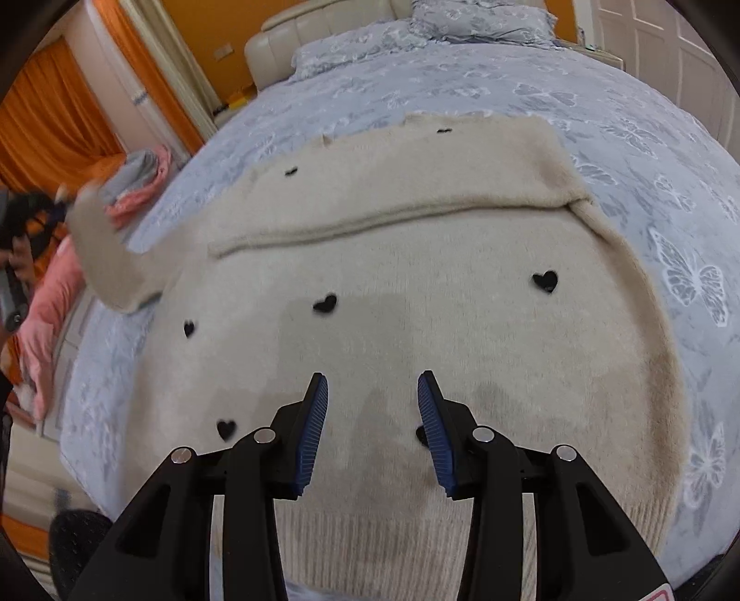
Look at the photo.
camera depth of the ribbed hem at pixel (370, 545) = 133 millimeters
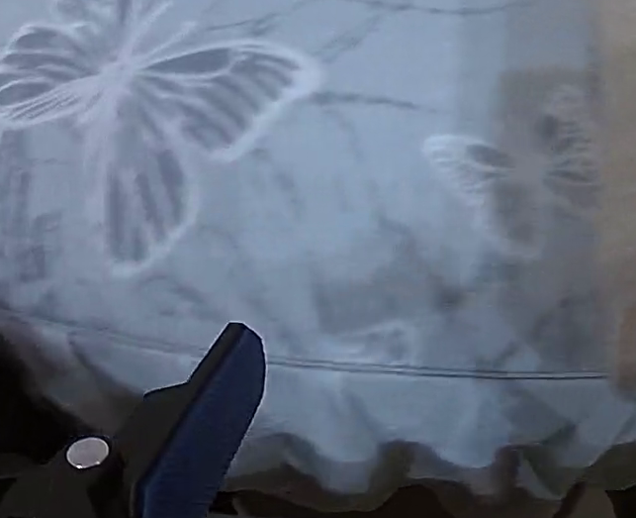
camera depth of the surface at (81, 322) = 245 millimeters
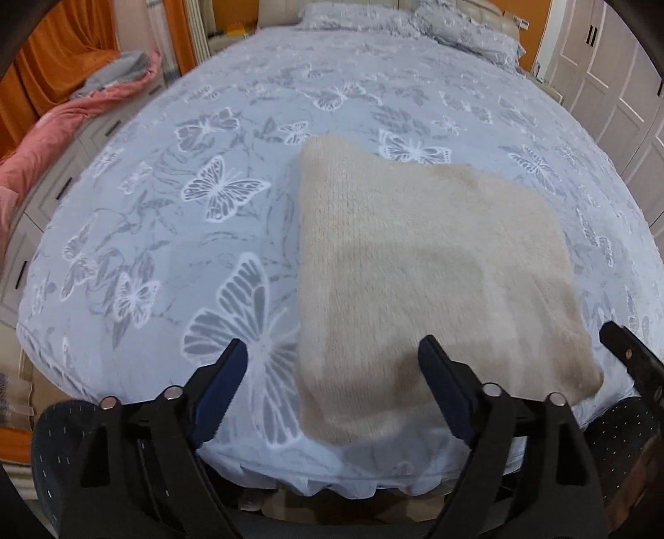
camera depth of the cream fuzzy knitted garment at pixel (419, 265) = 154 millimeters
